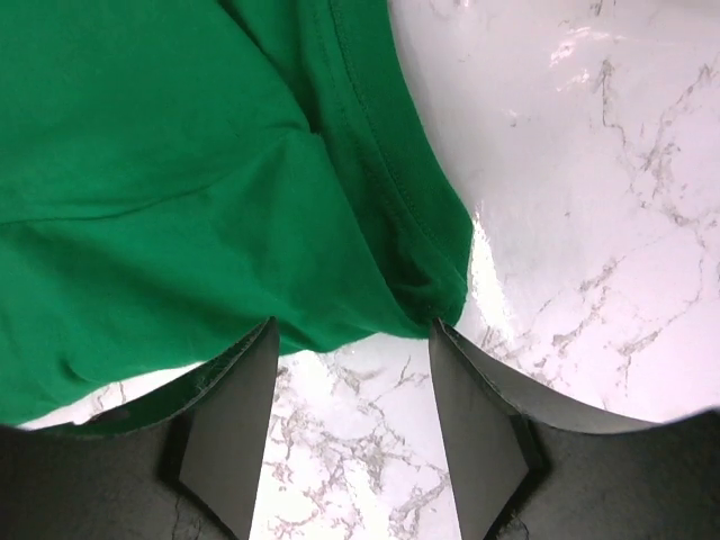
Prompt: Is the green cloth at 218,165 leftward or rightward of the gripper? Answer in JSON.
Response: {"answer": "left"}

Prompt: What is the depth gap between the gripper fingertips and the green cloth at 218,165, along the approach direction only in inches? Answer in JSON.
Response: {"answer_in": 2.2}

